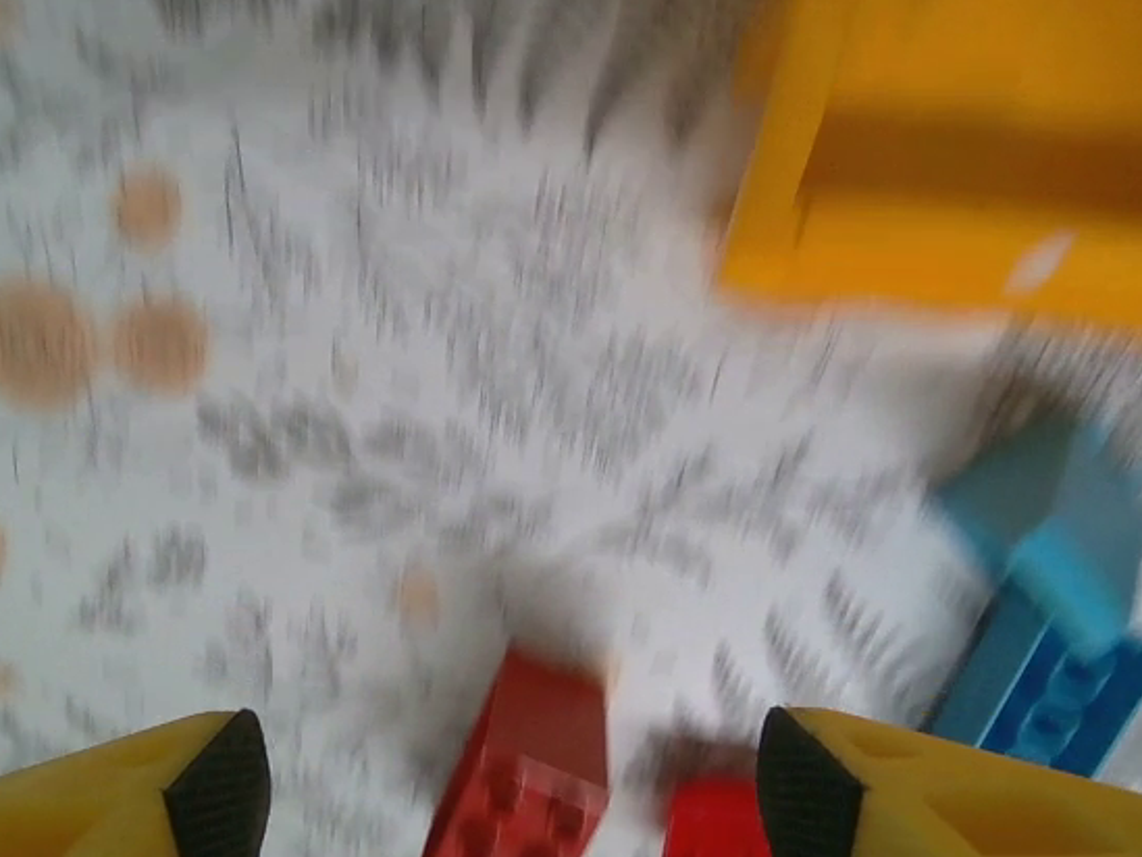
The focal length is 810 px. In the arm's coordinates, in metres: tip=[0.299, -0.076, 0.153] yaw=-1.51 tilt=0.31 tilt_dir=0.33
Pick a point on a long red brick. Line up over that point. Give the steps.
Long red brick: pixel (521, 803)
Going straight down, the gripper lands at: (548, 495)
Offset right in the picture ~ -0.006 m
Offset up in the picture ~ -0.060 m
Picture right, in the arm's axes = (cos(yaw), sin(yaw)) = (cos(-1.51), sin(-1.51)) = (0.061, -0.998)
Picture up, in the arm's axes = (-sin(yaw), cos(yaw)) = (0.998, 0.061)
Move = offset right * picture right + offset up * picture up = -0.006 * (0.061, -0.998) + (-0.060) * (0.998, 0.061) = (-0.060, 0.002) m
New position = tip + move = (0.299, -0.076) + (-0.060, 0.002) = (0.239, -0.074) m
Distance to move = sqrt((-0.060)**2 + 0.002**2) = 0.060 m
Already lined up (within 0.02 m)? 0.060 >= 0.02, so no
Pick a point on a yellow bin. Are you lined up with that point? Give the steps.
Yellow bin: pixel (947, 138)
Going straight down, the gripper lands at: (548, 495)
Offset right in the picture ~ 0.101 m
Offset up in the picture ~ 0.093 m
Picture right, in the arm's axes = (cos(yaw), sin(yaw)) = (cos(-1.51), sin(-1.51)) = (0.061, -0.998)
Picture up, in the arm's axes = (-sin(yaw), cos(yaw)) = (0.998, 0.061)
Move = offset right * picture right + offset up * picture up = 0.101 * (0.061, -0.998) + 0.093 * (0.998, 0.061) = (0.099, -0.095) m
New position = tip + move = (0.299, -0.076) + (0.099, -0.095) = (0.398, -0.171) m
Distance to move = sqrt(0.099**2 + (-0.095)**2) = 0.137 m
Lined up (within 0.02 m)? 0.137 >= 0.02, so no
